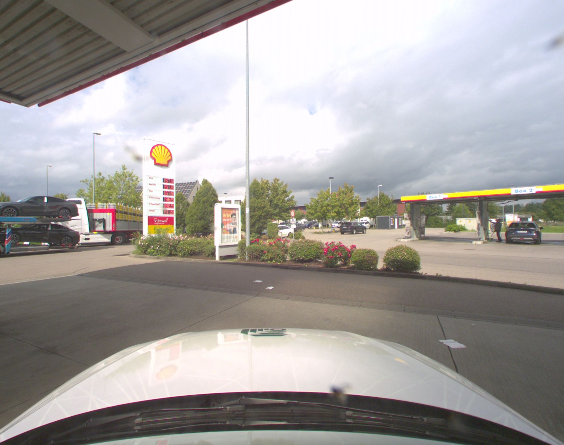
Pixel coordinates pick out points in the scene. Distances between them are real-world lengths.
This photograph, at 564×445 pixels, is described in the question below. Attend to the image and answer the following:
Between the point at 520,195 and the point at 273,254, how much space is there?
21693 mm

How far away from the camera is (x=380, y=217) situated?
5126 centimetres

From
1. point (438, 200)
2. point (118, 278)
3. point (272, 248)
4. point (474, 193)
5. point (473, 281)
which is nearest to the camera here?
point (473, 281)

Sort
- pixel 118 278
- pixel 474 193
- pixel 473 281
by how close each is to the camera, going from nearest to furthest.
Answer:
pixel 473 281, pixel 118 278, pixel 474 193

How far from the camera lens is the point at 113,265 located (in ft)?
37.3

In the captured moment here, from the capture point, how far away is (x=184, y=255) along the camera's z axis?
1335 cm

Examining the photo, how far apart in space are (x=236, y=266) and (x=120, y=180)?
59214 millimetres

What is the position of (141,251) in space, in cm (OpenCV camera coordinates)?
(-793, 162, 1490)

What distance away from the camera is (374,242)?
75.8ft

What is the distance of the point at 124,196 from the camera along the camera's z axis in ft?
185

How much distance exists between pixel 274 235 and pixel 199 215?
11.4 metres

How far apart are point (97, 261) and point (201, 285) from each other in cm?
885

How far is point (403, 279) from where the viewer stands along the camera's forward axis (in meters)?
8.02

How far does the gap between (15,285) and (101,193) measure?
69.2 metres

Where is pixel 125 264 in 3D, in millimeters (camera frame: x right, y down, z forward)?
(-7110, 1851, 11963)

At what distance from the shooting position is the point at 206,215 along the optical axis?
31798mm

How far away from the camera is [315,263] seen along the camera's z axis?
34.3 feet

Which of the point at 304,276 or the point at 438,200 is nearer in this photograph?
the point at 304,276

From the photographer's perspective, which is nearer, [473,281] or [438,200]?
[473,281]

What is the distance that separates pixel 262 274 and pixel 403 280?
3999 millimetres

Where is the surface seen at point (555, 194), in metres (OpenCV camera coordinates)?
(18.25, -1.86, 20.23)

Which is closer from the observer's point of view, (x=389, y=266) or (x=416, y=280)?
(x=416, y=280)

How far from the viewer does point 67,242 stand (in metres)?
17.6
